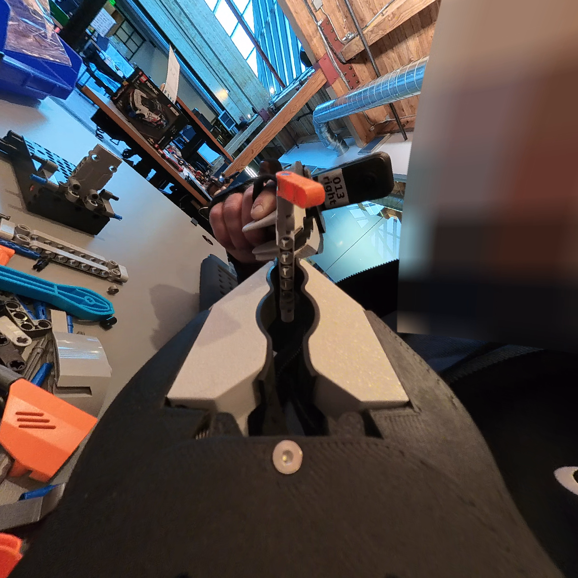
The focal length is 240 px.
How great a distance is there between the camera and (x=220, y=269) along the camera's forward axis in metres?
0.45

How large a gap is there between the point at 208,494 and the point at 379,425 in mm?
39

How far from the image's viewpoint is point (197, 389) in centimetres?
6.6

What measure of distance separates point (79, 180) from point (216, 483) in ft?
0.98

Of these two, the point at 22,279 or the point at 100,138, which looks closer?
the point at 22,279

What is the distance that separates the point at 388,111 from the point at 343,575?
4.80m

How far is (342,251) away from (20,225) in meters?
3.84

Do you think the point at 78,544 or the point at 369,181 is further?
the point at 369,181

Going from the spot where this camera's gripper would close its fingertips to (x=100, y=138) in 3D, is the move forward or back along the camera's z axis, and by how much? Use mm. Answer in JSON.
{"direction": "forward", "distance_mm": 1445}

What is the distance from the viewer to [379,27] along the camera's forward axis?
2677 millimetres

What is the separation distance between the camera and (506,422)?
19.2 centimetres

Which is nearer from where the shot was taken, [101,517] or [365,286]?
[101,517]

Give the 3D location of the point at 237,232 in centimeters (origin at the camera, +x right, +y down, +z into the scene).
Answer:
(-5.3, -5.8, 24.9)

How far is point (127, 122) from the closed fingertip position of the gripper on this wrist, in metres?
1.78

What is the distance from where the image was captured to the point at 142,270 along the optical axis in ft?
0.93

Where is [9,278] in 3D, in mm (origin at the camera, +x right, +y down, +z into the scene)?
(-162, -6, 140)

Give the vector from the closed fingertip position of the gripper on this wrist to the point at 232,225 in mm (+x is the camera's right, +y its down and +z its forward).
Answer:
(-57, -49, 95)

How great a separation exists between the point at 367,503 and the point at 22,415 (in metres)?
0.14

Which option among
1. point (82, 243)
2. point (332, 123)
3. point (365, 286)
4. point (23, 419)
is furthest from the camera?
point (332, 123)

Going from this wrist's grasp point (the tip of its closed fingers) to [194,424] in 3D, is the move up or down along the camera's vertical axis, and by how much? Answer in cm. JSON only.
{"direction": "down", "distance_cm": 4.8}

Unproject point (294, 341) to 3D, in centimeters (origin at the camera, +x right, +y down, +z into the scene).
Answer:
(0.9, 7.6, 35.4)

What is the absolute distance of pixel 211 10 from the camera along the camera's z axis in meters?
4.66

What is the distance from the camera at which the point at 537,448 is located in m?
0.17

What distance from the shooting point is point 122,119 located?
4.227ft

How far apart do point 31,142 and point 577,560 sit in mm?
535

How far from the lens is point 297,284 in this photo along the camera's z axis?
0.420ft

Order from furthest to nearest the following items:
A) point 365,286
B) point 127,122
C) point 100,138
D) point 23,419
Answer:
point 100,138 → point 127,122 → point 365,286 → point 23,419
